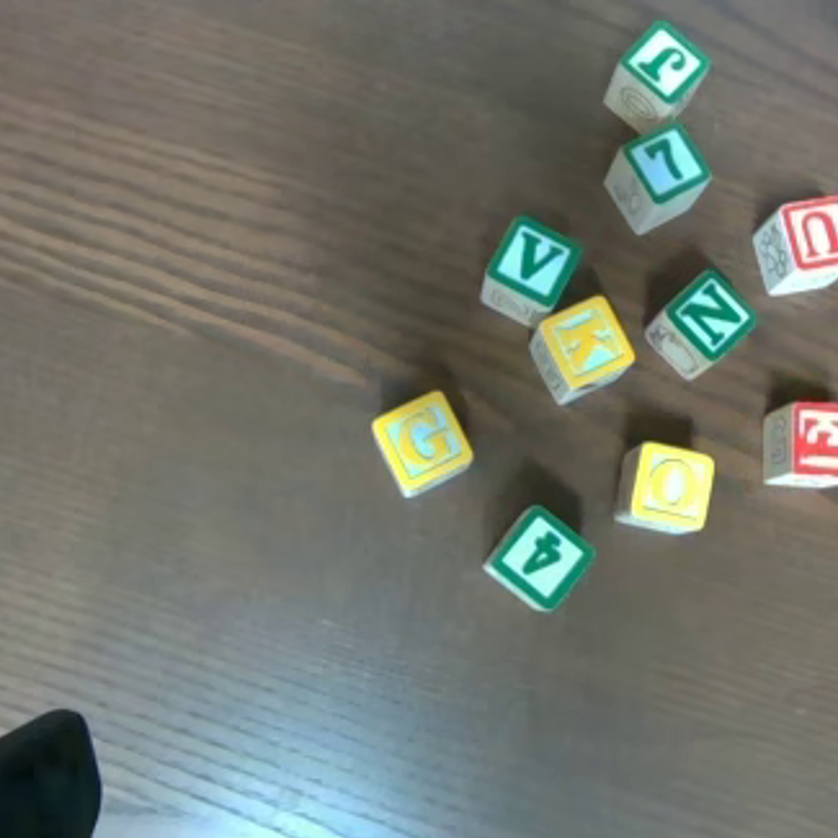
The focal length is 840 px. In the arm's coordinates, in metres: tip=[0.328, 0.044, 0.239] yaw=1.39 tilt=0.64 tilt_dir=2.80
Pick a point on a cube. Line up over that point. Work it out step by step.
Cube: pixel (542, 558)
Going straight down, the gripper lands at: (417, 655)
Offset right in the image ≈ 0.046 m
Offset up in the image ≈ 0.038 m
Image right, in the arm's axes = (cos(yaw), sin(yaw)) = (cos(1.39), sin(1.39)) = (0.180, 0.984)
Image up, in the arm's axes = (-sin(yaw), cos(yaw)) = (-0.984, 0.180)
Move = offset right × image right + offset up × image up = 0.046 × (0.180, 0.984) + 0.038 × (-0.984, 0.180) = (-0.029, 0.052) m
Goal = tip + move = (0.328, 0.044) + (-0.029, 0.052) = (0.299, 0.096) m
Distance to move = √((-0.029)² + 0.052²) = 0.060 m
Lined up before moving (within 0.02 m)? 0.060 ≥ 0.02, so no
